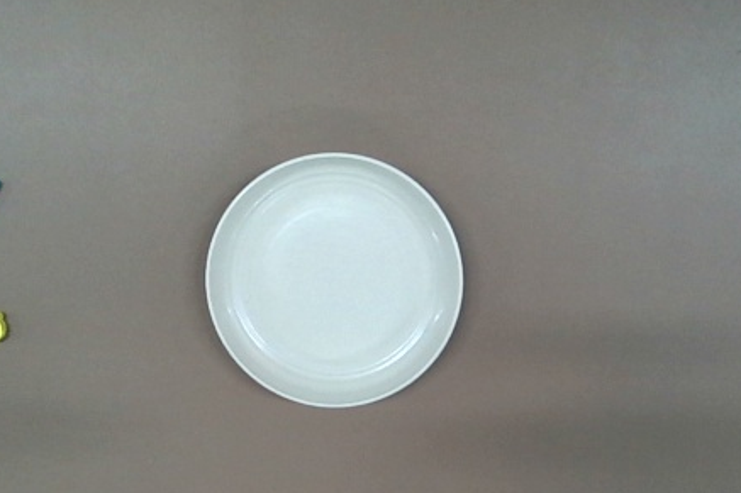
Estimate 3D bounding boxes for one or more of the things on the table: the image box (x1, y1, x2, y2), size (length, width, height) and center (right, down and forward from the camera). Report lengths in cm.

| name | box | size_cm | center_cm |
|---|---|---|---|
| white plate | [205, 154, 463, 407] | [19.3, 19.3, 1.8] | [-2.8, 3.0, 52.2] |

